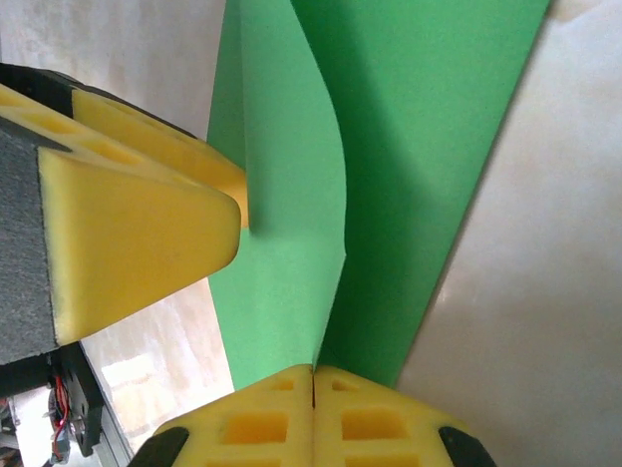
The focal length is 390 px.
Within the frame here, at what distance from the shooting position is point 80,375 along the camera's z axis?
0.292 m

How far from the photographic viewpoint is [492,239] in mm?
73

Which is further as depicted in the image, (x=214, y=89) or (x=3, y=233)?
(x=214, y=89)

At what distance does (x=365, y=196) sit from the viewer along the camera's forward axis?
0.302 ft

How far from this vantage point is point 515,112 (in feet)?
0.221

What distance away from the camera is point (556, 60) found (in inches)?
2.46

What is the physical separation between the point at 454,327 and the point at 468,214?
0.023m

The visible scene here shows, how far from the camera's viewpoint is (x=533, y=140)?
0.066 meters

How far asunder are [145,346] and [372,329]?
15.6 cm

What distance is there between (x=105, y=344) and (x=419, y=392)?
0.238 meters

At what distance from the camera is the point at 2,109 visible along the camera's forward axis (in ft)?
0.236

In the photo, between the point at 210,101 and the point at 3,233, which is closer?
the point at 3,233

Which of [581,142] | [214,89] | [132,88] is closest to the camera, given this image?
[581,142]

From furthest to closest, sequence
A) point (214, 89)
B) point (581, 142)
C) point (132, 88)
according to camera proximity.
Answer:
point (132, 88), point (214, 89), point (581, 142)

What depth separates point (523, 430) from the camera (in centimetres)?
7.2

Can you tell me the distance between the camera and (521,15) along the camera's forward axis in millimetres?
65

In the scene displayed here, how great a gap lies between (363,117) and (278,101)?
1.08 inches

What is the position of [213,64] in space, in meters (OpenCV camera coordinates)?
(-0.033, -0.057, 0.132)

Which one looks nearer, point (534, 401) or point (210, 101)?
point (534, 401)

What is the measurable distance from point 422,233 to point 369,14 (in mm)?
49

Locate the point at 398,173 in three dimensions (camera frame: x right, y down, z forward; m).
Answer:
(0.019, -0.013, 0.085)

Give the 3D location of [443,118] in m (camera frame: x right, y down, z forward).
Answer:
(0.026, -0.023, 0.077)
